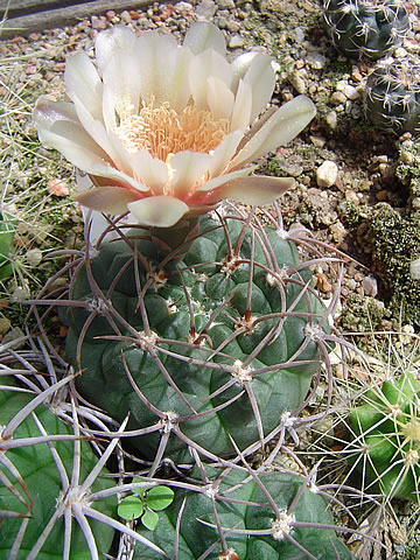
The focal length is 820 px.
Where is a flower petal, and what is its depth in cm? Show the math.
Location: (277, 130)
Edge pixels: (229, 169), (312, 102)
Size in pixels = sqrt((312 - 229)**2 + (169 - 102)**2) = 107 px
Real size ~ 2.5 cm
Distance = focal length * real size / size in pixels = 820 * 2.5 / 107 = 19.2 cm
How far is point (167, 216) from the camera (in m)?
0.178
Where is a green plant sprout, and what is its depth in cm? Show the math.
Location: (146, 504)
Edge pixels: (119, 515), (173, 492)
Size in pixels = sqrt((173 - 119)**2 + (515 - 492)**2) = 59 px
Real size ~ 1.5 cm
Distance = focal length * real size / size in pixels = 820 * 1.5 / 59 = 20.8 cm
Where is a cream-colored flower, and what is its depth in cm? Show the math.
Location: (169, 125)
Edge pixels: (34, 118), (300, 130)
Size in pixels = sqrt((300 - 34)**2 + (130 - 118)**2) = 266 px
Real size ~ 6.5 cm
Distance = focal length * real size / size in pixels = 820 * 6.5 / 266 = 20.0 cm
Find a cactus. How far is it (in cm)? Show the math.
Location: (196, 336)
Edge pixels: (68, 348), (327, 322)
Size in pixels = sqrt((327 - 68)**2 + (348 - 322)**2) = 260 px
Real size ~ 6.9 cm
Distance = focal length * real size / size in pixels = 820 * 6.9 / 260 = 21.8 cm
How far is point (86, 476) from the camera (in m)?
0.208
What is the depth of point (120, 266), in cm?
22.0
